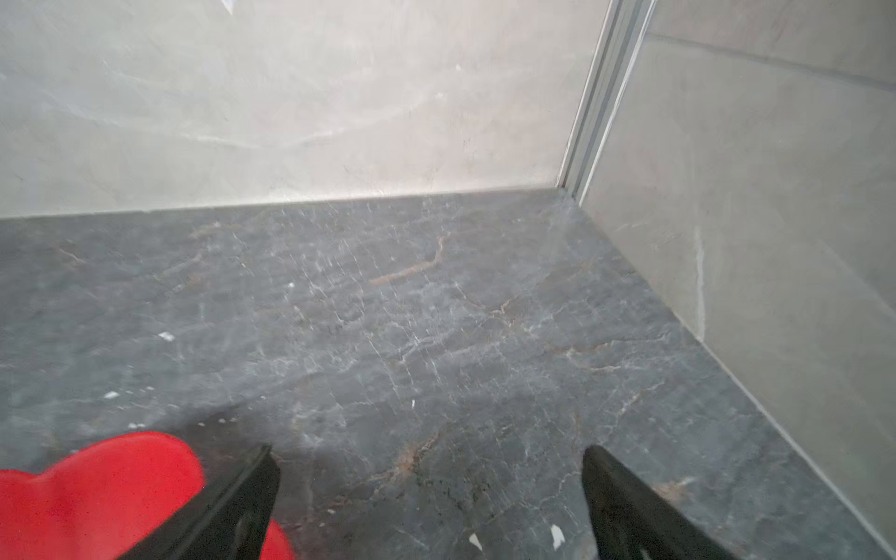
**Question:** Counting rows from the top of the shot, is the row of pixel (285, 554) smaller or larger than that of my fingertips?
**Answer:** larger

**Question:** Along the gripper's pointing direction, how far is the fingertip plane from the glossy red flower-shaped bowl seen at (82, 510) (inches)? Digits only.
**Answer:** 1.0

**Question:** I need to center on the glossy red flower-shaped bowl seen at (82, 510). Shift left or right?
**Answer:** left

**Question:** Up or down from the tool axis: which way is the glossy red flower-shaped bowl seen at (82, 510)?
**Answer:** down

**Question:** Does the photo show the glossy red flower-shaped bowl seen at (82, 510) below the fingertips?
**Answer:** yes

